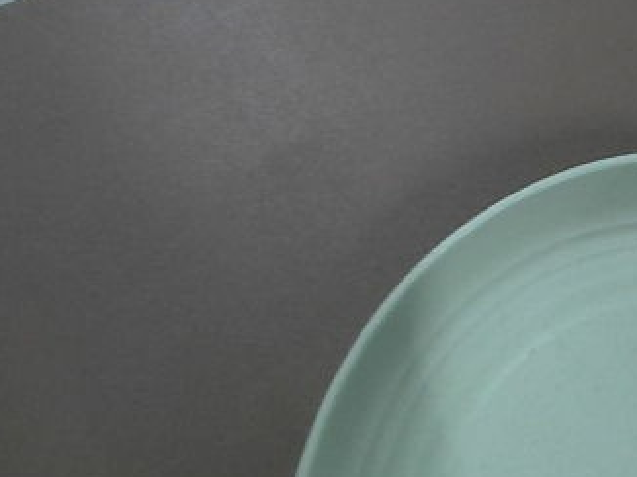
measured depth of the surface at (x=92, y=137):
0.28 meters.
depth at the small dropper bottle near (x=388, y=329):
No small dropper bottle in view.
